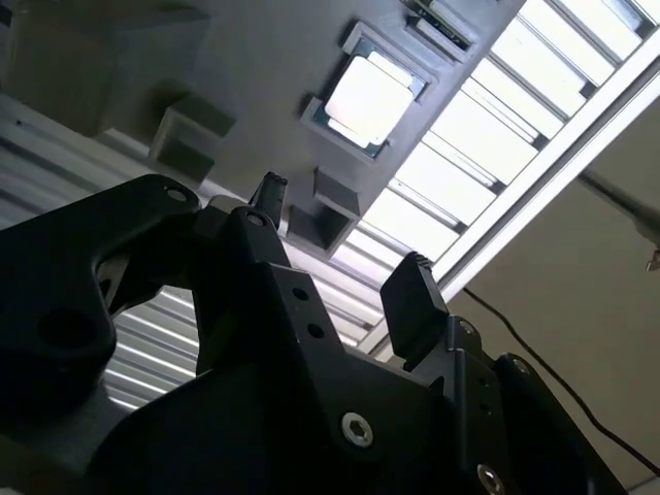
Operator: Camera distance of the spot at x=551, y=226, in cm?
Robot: 65.7 centimeters
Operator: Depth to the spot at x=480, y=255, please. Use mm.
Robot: 321 millimeters
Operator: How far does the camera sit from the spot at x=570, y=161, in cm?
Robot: 28.1 centimeters
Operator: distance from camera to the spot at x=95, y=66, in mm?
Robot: 115 millimeters
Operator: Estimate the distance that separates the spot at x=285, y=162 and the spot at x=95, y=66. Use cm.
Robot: 16.3 centimeters
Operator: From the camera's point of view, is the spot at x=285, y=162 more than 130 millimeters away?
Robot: yes
